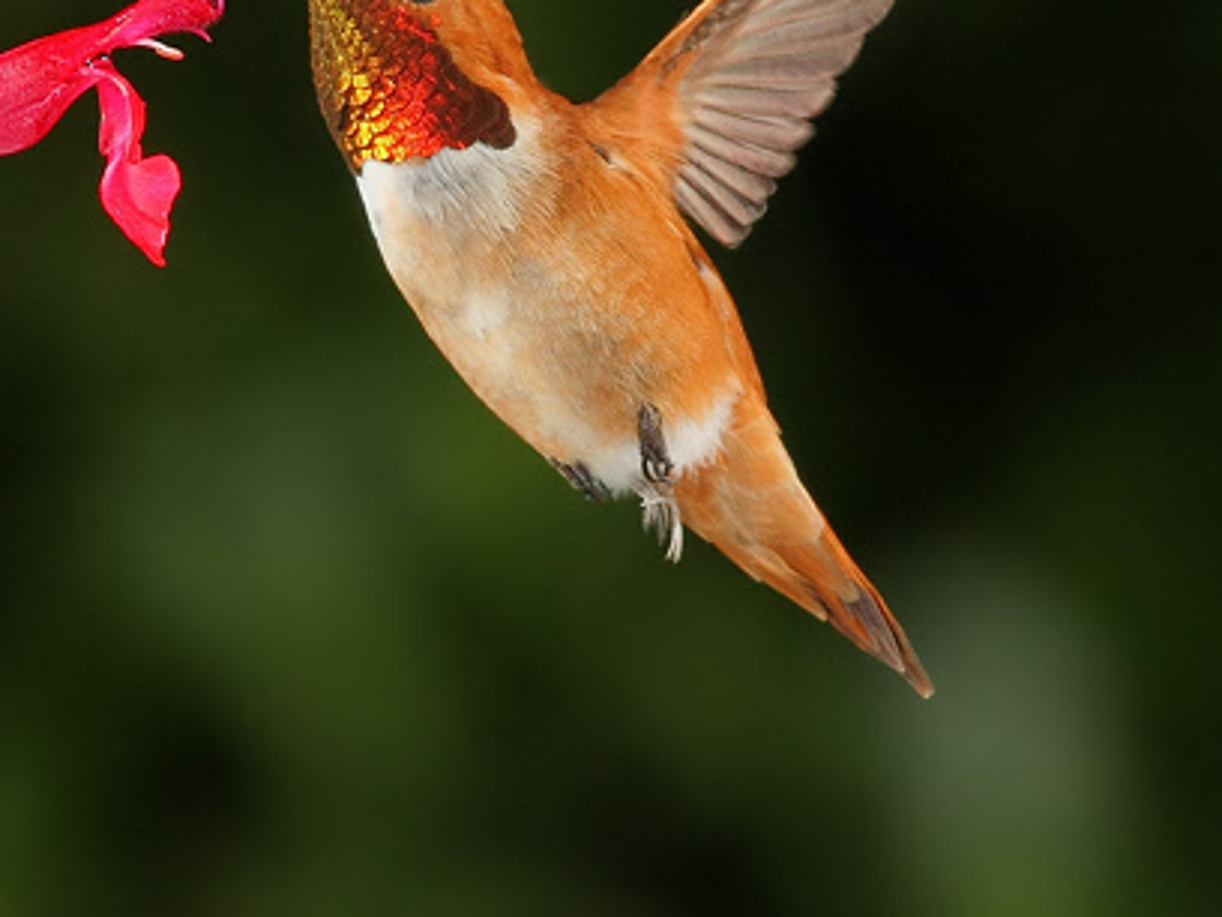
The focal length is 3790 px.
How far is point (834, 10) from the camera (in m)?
0.291
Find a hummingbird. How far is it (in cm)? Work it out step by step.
Location: (630, 199)
Edge pixels: (630, 73), (675, 558)
Size in pixels = sqrt((675 - 630)^2 + (558 - 73)^2) = 487 px
True size: about 3.5 cm
Distance from the camera = focal length * true size / size in pixels = 3790 * 3.5 / 487 = 27.2 cm
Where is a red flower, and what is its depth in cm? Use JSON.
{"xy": [37, 106], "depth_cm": 24.6}
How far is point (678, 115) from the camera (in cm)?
30.6
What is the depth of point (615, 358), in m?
0.274
